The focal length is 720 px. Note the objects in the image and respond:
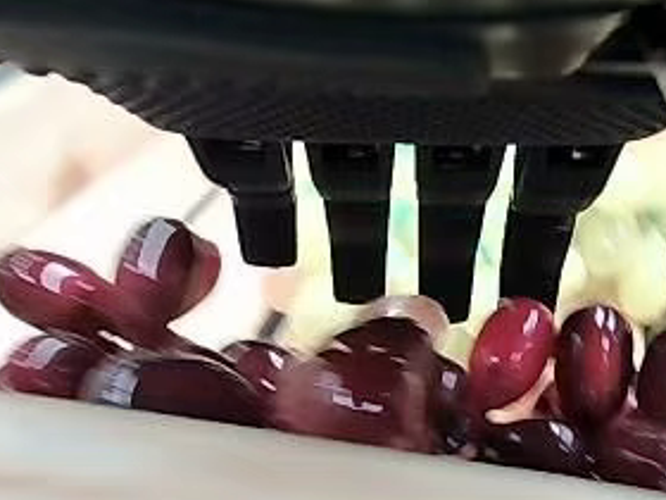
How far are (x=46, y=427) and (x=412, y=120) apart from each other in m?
0.045

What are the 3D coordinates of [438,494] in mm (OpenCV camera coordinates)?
(7, 17, 48)

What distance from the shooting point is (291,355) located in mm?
130

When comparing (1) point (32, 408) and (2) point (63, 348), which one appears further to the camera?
(2) point (63, 348)

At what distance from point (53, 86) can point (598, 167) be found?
0.303 metres

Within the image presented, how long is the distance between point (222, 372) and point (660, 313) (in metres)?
0.162

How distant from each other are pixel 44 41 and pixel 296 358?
0.251 feet

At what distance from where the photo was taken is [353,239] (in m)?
0.134

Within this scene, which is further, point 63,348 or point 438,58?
point 63,348

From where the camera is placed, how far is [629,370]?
0.453 ft

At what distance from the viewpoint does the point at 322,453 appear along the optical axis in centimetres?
5.2

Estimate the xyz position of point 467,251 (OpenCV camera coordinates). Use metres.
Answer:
(0.024, 0.000, 0.130)

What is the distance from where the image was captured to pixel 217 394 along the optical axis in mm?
121

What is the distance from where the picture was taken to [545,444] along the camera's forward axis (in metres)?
0.128

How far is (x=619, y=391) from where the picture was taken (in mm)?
135

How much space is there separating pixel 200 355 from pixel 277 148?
4.2 cm

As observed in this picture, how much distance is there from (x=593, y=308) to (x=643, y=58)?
0.089m

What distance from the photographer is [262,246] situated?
0.133 metres

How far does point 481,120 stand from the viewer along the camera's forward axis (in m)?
0.075

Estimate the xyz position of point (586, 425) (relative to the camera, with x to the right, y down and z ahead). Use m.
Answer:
(0.049, 0.034, 0.134)
